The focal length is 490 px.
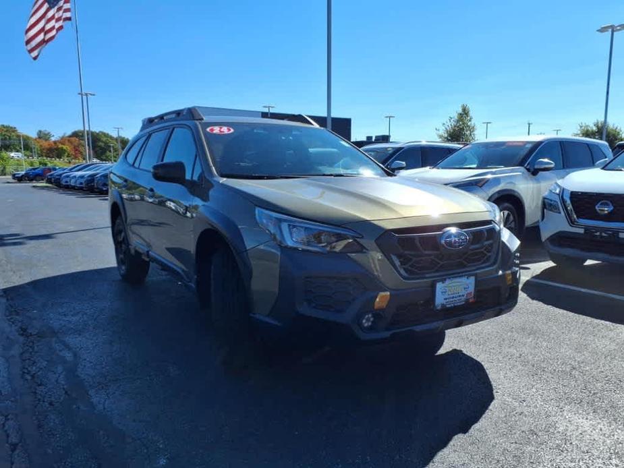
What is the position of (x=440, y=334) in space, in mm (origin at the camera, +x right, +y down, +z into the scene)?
(1011, 795, 3875)

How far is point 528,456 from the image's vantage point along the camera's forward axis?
2381 mm

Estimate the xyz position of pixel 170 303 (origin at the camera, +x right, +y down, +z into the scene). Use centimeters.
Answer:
(-143, 70, 495)

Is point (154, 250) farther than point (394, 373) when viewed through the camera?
Yes

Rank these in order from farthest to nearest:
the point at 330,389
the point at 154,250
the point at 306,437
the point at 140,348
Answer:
the point at 154,250
the point at 140,348
the point at 330,389
the point at 306,437

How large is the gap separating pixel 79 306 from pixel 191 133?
218cm

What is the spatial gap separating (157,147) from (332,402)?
3.13 meters

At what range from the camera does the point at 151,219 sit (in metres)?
4.62

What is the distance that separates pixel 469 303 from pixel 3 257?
703 cm

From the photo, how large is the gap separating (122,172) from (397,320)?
403 cm

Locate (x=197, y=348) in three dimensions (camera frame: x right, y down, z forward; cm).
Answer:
(-88, 88, 378)

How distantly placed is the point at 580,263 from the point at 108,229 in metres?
8.70

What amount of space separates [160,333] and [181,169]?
142 centimetres

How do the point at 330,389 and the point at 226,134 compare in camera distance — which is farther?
the point at 226,134

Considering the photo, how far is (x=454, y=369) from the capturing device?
3365 mm

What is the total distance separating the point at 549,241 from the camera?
5.71 m

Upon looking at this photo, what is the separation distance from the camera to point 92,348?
150 inches

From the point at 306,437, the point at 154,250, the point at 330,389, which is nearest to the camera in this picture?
the point at 306,437

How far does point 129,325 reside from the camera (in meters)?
4.32

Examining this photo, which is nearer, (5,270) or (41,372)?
(41,372)

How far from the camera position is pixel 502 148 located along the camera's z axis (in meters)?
8.16

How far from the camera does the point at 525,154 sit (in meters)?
7.77

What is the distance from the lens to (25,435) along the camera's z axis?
261 centimetres
